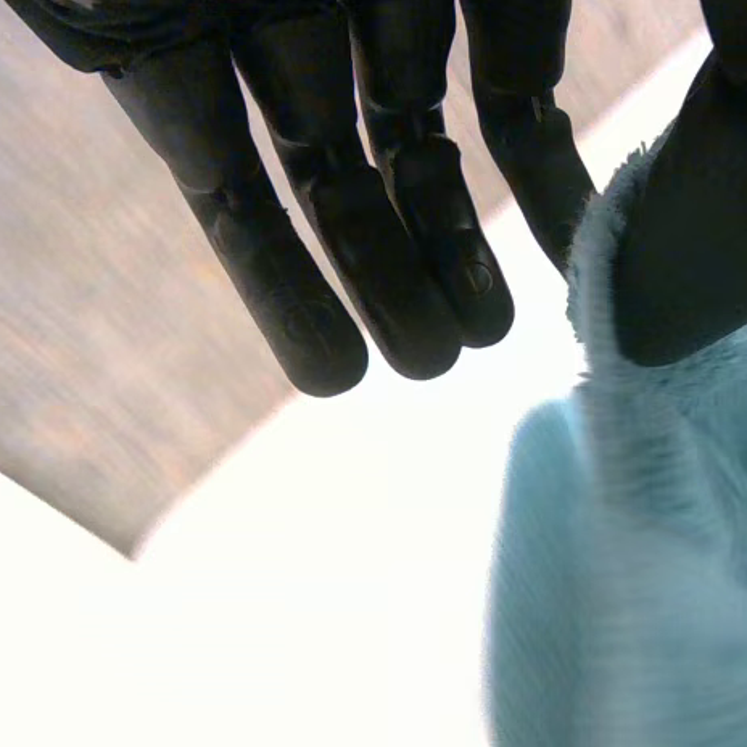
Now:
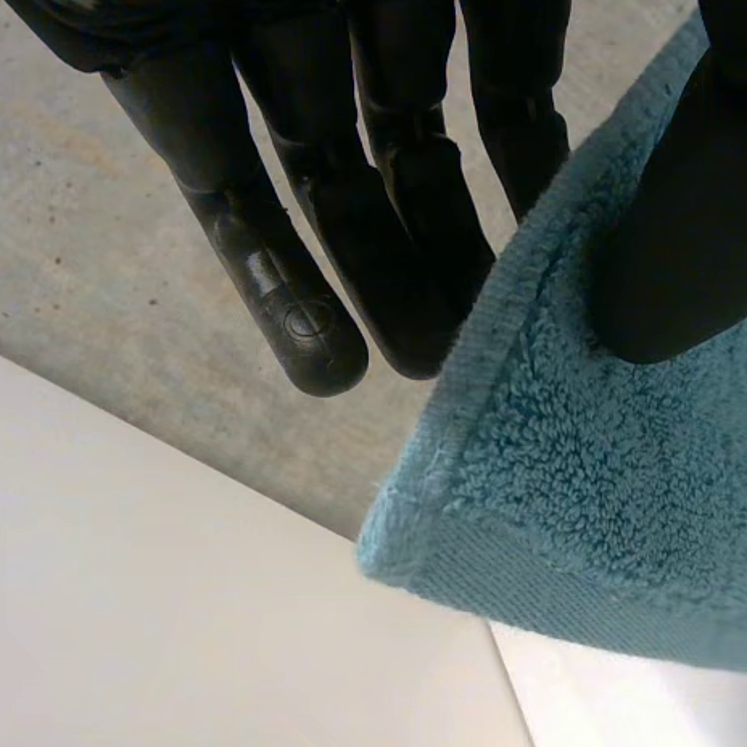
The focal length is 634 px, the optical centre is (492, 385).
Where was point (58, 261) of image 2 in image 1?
out of view
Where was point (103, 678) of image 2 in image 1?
out of view
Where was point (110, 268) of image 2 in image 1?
out of view
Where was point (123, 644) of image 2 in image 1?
out of view
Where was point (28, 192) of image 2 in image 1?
out of view
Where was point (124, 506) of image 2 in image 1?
out of view
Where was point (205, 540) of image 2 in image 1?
out of view
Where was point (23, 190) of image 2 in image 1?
out of view
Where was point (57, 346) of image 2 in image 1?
out of view
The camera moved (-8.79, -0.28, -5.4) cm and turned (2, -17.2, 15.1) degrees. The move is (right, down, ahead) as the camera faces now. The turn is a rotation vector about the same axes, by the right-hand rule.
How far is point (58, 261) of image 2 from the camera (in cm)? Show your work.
In image 1: out of view, so can't triangulate
Depth by eye ≈ 61.3 cm
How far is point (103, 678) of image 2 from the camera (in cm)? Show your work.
In image 1: out of view, so can't triangulate
Depth by eye ≈ 36.0 cm
